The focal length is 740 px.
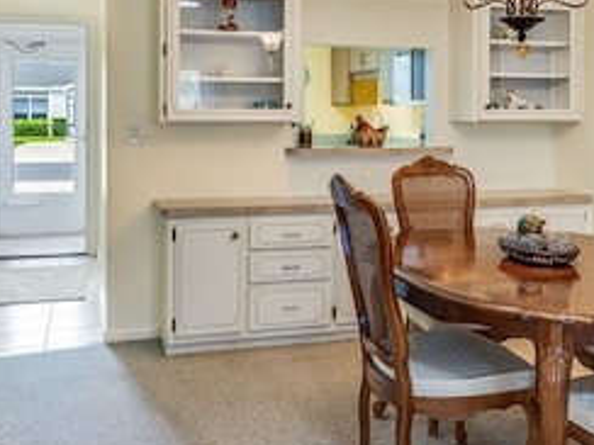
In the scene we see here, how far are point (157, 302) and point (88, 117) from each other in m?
2.59

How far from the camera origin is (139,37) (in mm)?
4169

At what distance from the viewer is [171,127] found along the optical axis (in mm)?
4312

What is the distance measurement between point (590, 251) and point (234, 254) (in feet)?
6.34

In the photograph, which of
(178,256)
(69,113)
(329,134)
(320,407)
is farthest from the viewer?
(69,113)

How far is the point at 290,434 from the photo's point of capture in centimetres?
316

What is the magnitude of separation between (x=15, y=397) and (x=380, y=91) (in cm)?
291

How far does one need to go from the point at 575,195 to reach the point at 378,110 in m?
1.43

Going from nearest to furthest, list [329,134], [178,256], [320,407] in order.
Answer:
[320,407], [178,256], [329,134]

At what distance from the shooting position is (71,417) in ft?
11.0

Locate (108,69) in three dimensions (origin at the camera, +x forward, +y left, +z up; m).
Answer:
(4.17, 1.07, 0.89)

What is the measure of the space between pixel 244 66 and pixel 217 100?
256 millimetres

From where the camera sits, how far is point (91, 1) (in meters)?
6.18

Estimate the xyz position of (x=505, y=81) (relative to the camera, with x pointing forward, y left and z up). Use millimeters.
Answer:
(4668, -1363, 929)

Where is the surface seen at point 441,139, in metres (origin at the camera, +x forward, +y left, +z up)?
(4.77, -0.95, 0.56)

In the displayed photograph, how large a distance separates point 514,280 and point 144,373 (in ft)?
7.05

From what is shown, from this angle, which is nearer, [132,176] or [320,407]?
[320,407]

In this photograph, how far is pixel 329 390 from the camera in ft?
11.9

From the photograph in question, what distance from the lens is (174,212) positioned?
157 inches

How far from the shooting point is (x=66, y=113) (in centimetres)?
696

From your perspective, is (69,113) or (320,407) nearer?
(320,407)

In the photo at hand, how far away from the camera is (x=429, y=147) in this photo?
4.67 metres
